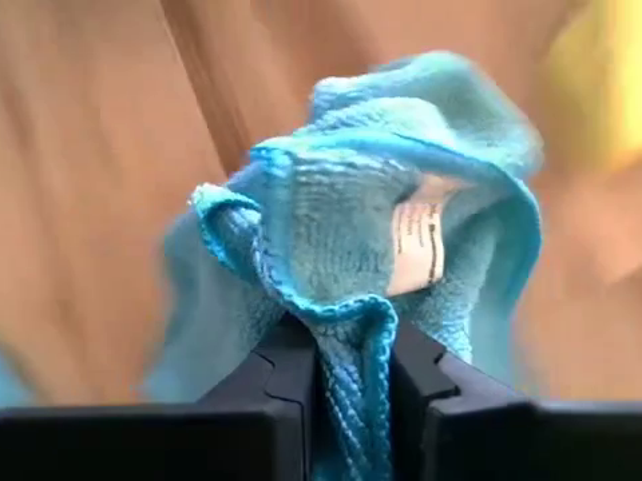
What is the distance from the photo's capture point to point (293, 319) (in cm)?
8.9

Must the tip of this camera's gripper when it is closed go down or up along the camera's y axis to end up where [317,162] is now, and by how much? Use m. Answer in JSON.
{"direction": "up", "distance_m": 0.034}

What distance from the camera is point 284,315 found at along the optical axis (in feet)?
0.303

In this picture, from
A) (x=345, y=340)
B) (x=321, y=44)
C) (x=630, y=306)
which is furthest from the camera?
(x=321, y=44)

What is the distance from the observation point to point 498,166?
103 millimetres

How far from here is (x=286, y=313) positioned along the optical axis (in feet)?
0.302

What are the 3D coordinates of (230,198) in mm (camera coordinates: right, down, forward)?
(-20, -9, 94)

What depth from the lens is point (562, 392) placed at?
0.543ft

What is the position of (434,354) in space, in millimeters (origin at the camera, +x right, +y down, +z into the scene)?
(19, 19, 75)

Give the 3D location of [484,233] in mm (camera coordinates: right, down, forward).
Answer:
(41, -2, 111)

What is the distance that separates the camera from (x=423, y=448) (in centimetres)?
6.1

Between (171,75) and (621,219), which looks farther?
(171,75)

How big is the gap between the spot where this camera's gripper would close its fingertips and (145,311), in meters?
0.116

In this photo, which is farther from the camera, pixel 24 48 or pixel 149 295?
pixel 24 48

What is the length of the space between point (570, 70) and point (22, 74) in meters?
0.259

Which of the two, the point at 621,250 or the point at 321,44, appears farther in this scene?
the point at 321,44

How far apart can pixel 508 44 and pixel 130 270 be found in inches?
7.68

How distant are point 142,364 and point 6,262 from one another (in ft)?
0.286

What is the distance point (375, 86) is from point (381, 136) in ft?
0.091

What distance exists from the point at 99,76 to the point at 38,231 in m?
0.083

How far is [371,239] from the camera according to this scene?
91 mm

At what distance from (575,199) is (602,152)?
0.066 feet

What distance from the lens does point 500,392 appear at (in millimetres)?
63

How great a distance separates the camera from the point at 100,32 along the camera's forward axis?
21.7 centimetres

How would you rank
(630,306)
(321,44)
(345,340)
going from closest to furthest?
1. (345,340)
2. (630,306)
3. (321,44)

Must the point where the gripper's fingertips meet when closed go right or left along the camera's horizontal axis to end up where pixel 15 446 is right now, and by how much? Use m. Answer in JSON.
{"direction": "left", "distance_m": 0.031}

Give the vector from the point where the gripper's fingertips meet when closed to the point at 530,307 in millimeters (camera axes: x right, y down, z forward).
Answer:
(75, 8, 62)
